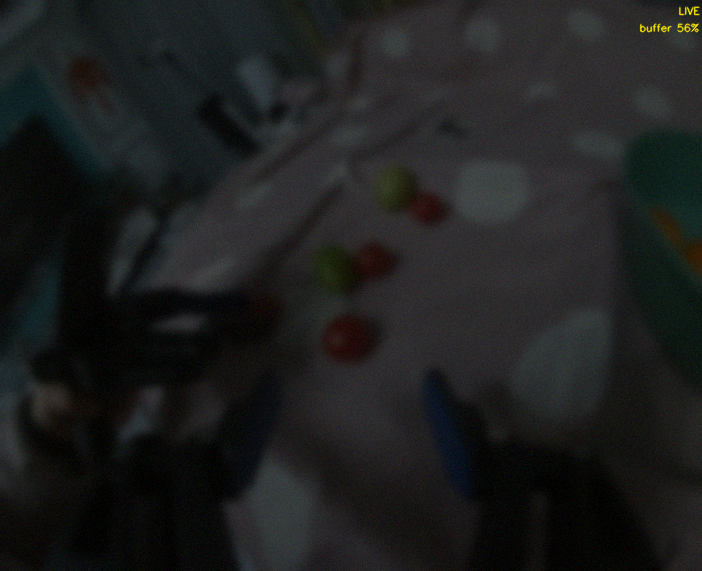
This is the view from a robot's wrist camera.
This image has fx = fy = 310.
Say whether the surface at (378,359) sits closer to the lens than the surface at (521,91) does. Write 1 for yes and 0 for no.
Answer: 1
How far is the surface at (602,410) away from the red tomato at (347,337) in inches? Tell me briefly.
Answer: 6.0 inches or so.
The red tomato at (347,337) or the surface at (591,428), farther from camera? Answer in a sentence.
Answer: The red tomato at (347,337) is farther.
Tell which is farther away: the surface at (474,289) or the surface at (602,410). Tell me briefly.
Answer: the surface at (474,289)
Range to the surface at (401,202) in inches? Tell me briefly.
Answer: 11.2 inches, roughly.
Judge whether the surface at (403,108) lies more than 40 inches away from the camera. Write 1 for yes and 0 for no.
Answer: 0
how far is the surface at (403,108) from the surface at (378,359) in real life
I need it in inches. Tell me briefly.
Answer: Straight line: 18.7 inches.
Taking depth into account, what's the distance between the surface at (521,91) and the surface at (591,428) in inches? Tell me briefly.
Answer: 20.4 inches or so.
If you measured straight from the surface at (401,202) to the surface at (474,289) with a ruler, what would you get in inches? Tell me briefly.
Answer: About 4.9 inches apart.
